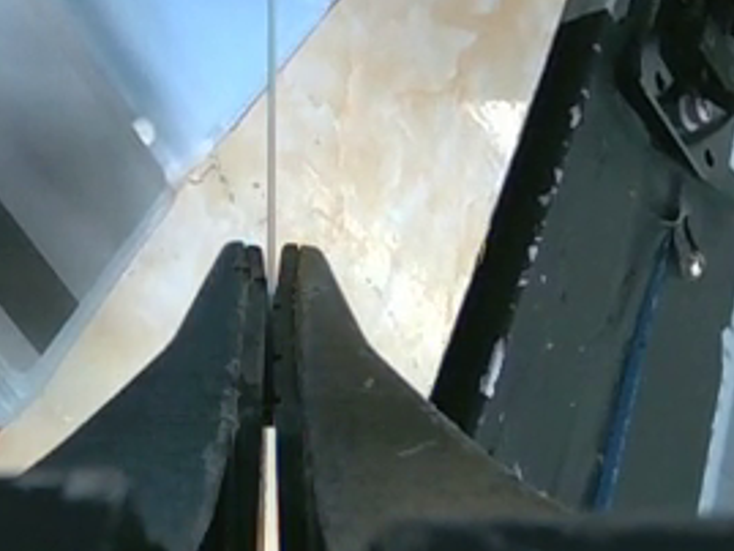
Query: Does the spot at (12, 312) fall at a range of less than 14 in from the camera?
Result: Yes
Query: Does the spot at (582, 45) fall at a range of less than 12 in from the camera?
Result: No
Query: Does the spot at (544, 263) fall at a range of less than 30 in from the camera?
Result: Yes
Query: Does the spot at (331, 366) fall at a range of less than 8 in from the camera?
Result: Yes
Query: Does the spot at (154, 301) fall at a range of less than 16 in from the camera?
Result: Yes
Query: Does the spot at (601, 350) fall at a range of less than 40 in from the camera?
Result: Yes
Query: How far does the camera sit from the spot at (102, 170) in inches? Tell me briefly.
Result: The camera is separated from the spot at (102, 170) by 8 in.
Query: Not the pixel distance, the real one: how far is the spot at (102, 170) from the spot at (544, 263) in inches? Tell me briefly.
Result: The distance from the spot at (102, 170) to the spot at (544, 263) is 7 in.
